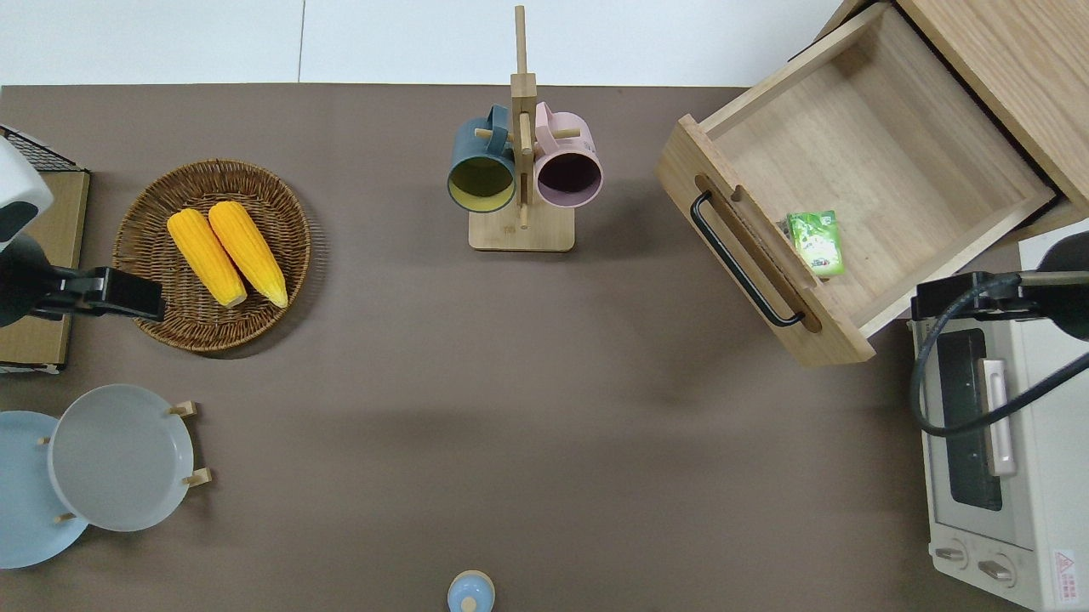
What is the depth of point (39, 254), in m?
0.413
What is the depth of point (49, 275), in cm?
41.6
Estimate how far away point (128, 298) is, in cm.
45.1
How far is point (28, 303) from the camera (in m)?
0.406
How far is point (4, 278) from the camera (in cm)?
38.3
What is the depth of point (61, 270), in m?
0.429
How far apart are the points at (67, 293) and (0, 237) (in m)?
0.085
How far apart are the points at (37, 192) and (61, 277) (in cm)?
9.8
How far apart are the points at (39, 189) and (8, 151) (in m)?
0.030
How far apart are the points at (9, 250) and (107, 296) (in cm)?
6.2
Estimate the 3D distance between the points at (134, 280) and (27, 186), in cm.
11.9
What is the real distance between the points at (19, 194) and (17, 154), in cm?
3.1
